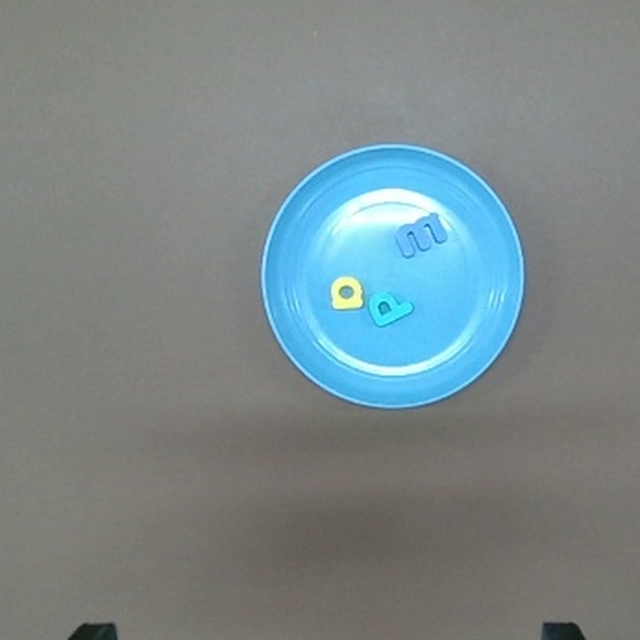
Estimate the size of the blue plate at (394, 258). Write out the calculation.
Actual span ≈ 19.6 cm
Edge pixels: (393, 147), (393, 407)
Span in the image = 407 - 147 = 260 px
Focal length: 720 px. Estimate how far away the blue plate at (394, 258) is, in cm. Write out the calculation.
Distance from the camera = focal length * actual span / span in the image = 720 * 19.6 / 260 = 54.3 cm
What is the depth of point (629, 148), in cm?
54.5
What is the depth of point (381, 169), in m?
0.539
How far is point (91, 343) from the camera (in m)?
0.573
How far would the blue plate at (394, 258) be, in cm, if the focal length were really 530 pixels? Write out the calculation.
Distance from the camera = focal length * actual span / span in the image = 530 * 19.6 / 260 = 40.0 cm
